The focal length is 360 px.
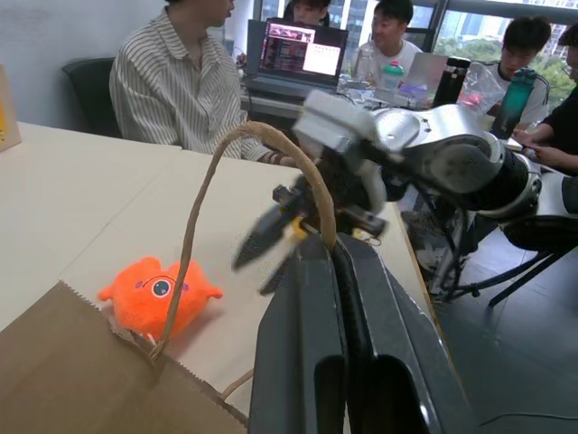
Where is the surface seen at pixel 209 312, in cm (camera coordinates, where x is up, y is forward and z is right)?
(-9.7, 36.8, -8.4)

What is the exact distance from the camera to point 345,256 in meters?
0.08

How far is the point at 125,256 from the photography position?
429 millimetres

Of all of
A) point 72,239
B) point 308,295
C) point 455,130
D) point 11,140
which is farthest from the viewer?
point 11,140

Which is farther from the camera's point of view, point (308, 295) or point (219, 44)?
point (219, 44)

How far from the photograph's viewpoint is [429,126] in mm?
285

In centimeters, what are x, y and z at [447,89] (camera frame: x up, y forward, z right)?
(34.9, 93.5, 42.2)

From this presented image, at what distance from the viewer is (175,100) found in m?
0.86

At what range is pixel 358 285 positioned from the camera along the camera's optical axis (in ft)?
0.23

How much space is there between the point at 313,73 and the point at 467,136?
89.4 centimetres

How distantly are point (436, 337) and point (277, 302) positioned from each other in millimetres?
31

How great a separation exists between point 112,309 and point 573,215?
424 mm

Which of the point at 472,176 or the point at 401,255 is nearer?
the point at 472,176

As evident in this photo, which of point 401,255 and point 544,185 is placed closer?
point 544,185

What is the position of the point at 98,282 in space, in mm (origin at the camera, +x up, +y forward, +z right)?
(-68, 380, -207)

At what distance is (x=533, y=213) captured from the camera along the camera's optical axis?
30.9 centimetres

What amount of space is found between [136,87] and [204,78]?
0.559 feet

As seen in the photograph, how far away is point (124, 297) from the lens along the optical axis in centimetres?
31.3

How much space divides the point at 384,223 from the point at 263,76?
36.60 inches

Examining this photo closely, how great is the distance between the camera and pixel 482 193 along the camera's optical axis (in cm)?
30.2

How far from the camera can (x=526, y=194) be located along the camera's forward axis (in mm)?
304

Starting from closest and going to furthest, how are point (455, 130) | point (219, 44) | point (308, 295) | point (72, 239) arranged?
1. point (308, 295)
2. point (455, 130)
3. point (72, 239)
4. point (219, 44)
